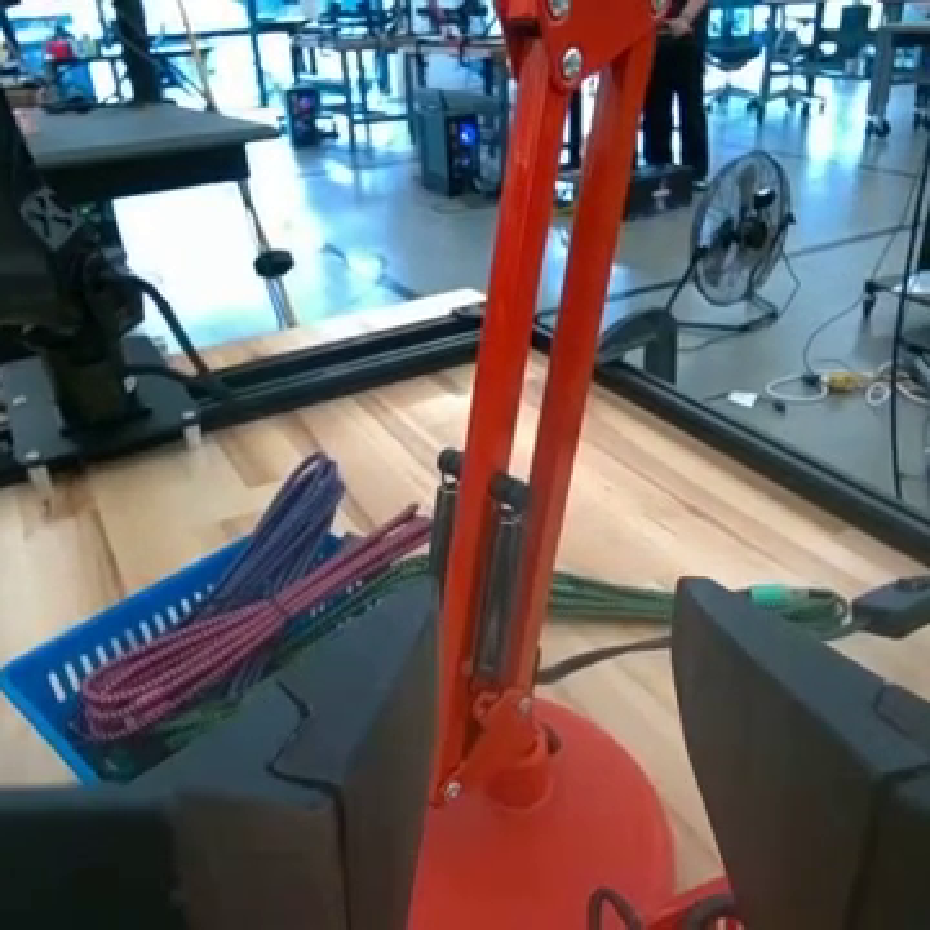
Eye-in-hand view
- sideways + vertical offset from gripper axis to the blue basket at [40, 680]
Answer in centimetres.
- 19.8 centimetres left, 15.1 centimetres down.
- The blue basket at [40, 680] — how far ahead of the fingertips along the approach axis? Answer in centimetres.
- Around 20.2 centimetres.
